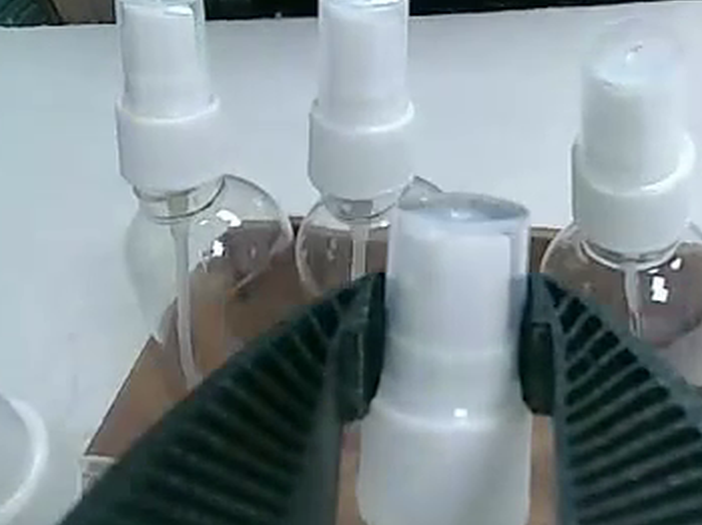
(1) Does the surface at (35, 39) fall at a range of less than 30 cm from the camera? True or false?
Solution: False
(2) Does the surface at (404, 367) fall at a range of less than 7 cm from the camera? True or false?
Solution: False
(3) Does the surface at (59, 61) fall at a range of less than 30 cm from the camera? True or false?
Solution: False
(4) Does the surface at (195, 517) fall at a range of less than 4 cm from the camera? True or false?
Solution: False
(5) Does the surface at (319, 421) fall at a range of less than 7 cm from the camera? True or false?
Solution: False
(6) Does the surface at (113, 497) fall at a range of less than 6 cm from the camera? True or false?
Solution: False
